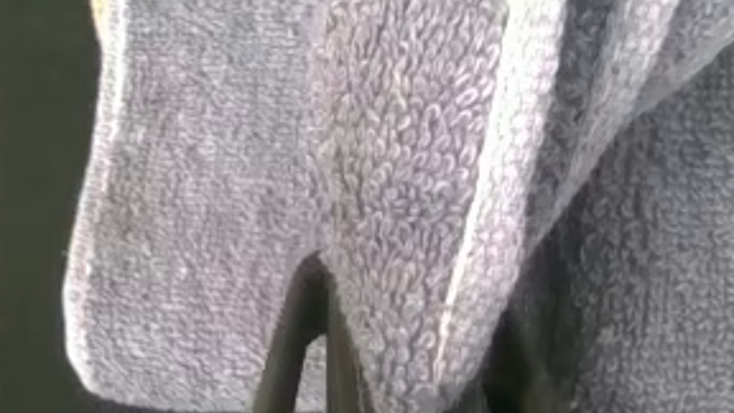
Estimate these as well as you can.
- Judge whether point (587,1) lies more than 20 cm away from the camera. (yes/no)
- no
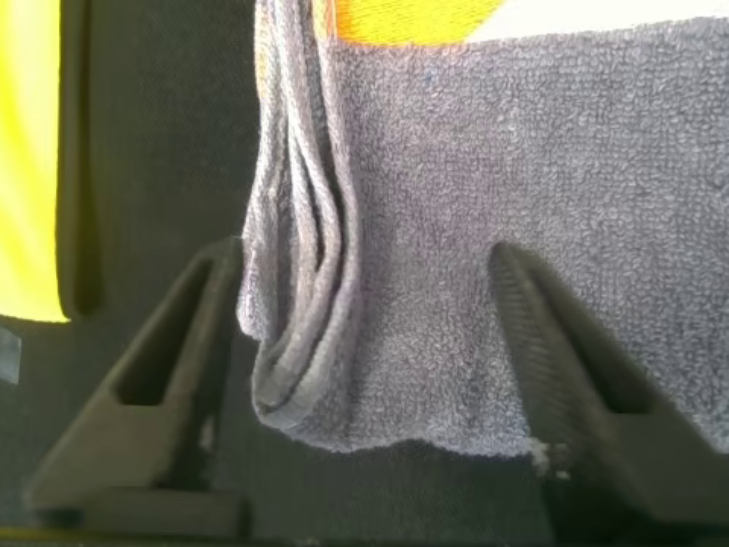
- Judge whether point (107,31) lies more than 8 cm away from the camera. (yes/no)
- yes
